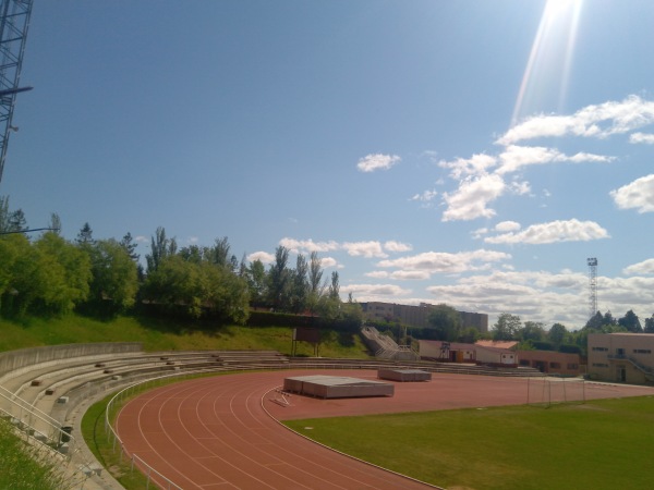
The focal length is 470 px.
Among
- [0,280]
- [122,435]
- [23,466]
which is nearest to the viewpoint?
[23,466]

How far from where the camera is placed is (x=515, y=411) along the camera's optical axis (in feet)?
111

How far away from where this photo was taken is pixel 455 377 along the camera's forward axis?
5881cm

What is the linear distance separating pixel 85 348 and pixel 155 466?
22645 mm

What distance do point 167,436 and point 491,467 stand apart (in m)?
13.5

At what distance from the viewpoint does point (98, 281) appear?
1928 inches

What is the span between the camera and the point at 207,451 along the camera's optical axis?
18484 mm

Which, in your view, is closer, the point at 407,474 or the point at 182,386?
the point at 407,474

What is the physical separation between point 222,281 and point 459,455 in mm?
46118

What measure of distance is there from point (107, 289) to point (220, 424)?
3152 cm

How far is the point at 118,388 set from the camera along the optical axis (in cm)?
2958

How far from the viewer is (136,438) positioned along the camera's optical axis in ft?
64.4

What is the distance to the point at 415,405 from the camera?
3381cm

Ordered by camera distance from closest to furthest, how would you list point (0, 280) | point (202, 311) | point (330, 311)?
point (0, 280) < point (202, 311) < point (330, 311)

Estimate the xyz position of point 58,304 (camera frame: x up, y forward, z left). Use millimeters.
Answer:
(-5128, 40656, 23194)

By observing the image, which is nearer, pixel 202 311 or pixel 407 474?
pixel 407 474

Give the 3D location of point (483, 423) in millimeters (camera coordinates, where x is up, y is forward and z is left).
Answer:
(-10672, 28203, -9367)

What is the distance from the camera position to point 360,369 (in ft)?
189

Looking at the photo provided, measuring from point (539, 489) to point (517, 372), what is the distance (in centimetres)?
5906

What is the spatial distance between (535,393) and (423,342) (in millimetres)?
29941

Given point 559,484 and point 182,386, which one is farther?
point 182,386

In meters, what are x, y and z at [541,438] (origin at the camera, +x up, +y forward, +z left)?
(-10.11, 24.61, -11.19)

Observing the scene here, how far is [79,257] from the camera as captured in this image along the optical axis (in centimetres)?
4450
